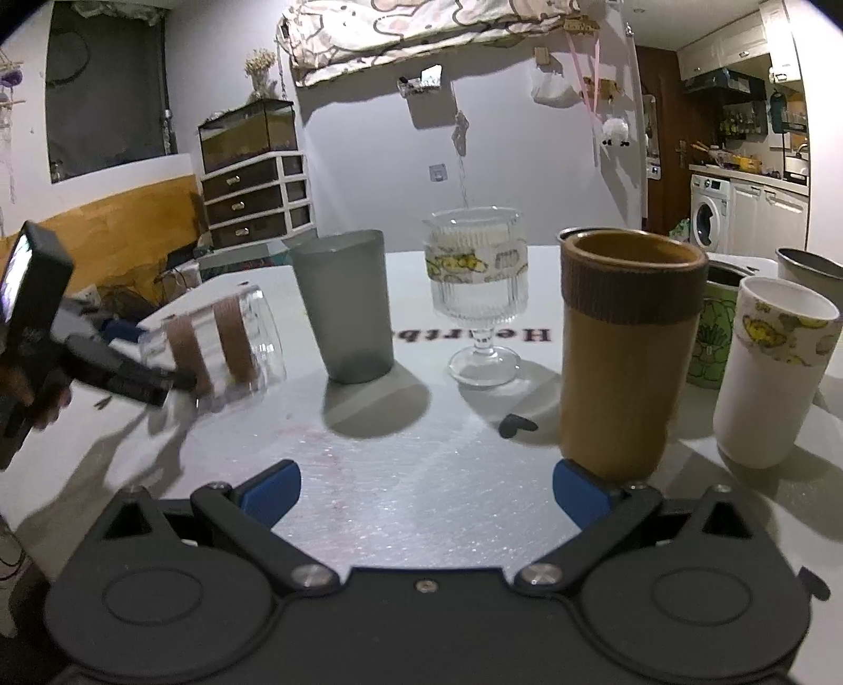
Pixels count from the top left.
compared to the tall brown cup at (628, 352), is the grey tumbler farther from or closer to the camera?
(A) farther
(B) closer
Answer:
(A) farther
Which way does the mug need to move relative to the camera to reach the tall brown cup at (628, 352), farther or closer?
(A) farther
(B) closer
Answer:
(B) closer
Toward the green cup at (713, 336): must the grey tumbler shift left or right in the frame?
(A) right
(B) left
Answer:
(A) right
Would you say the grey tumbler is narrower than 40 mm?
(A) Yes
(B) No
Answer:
(B) No
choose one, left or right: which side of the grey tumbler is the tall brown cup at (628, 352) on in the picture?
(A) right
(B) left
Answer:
(A) right
